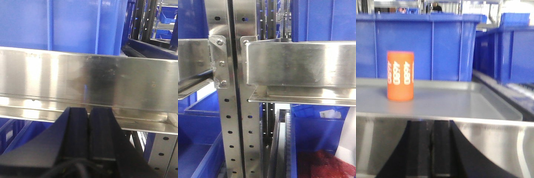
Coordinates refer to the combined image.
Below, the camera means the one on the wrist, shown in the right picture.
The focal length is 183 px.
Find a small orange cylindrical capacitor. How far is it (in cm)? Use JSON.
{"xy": [400, 76], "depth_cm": 30.1}
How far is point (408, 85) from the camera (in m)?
0.311
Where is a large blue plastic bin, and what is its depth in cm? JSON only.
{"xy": [406, 45], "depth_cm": 44.0}
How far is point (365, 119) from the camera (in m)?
0.180
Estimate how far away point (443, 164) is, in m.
0.077
